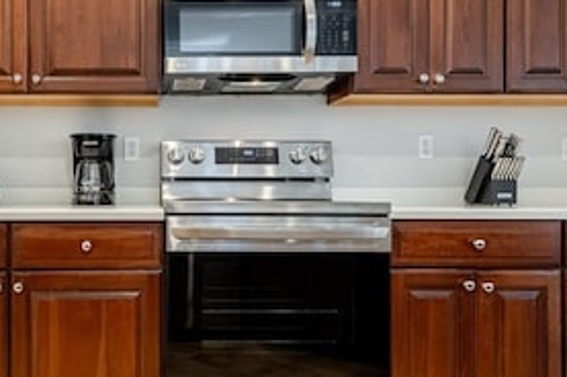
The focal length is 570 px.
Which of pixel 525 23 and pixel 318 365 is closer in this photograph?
pixel 318 365

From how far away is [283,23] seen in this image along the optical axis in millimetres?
2252

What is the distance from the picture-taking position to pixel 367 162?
2.79 metres

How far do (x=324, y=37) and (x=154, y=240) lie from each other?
3.32ft

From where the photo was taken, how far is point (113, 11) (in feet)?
7.11

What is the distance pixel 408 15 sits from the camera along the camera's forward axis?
8.10ft

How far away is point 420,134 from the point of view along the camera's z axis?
2844 mm

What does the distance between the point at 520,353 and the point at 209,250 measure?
114 centimetres

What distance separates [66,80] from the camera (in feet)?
7.02

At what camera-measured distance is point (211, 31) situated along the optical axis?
219 centimetres

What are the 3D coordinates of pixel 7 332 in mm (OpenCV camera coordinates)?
(-946, 501, 1804)

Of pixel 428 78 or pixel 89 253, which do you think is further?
pixel 428 78

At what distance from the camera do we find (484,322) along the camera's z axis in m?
2.22

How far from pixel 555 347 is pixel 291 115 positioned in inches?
51.6

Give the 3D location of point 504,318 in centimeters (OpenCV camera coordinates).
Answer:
(73, 45, 224)

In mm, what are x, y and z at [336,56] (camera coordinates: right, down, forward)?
(176, -502, 2283)

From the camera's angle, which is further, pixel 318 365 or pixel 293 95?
pixel 293 95

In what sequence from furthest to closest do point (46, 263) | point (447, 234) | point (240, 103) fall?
point (240, 103) > point (447, 234) > point (46, 263)

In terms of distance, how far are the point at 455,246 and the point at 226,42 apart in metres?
1.10

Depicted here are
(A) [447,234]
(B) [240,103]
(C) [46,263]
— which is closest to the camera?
(C) [46,263]

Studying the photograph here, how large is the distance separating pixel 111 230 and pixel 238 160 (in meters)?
0.79

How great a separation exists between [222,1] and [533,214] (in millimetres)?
1341

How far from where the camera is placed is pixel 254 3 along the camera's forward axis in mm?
2216
